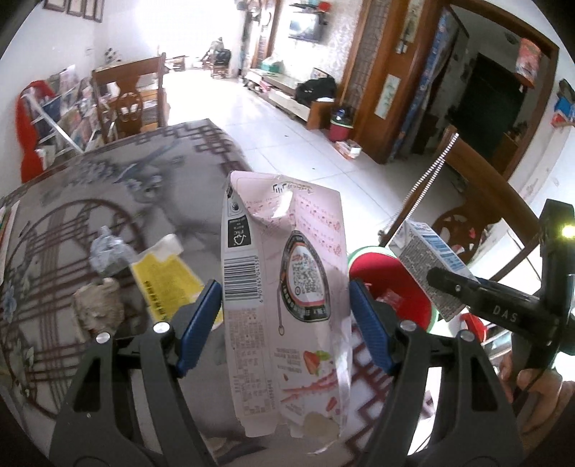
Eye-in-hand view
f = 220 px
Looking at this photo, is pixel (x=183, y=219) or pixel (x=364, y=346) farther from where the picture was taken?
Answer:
My answer is pixel (x=183, y=219).
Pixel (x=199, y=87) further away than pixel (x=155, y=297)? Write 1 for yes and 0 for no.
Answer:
1
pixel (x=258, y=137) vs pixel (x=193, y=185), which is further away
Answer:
That would be pixel (x=258, y=137).
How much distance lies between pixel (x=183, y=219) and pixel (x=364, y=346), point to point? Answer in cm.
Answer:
32.1 centimeters or so.
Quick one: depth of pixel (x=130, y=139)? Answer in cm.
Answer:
46.6 centimeters, roughly.
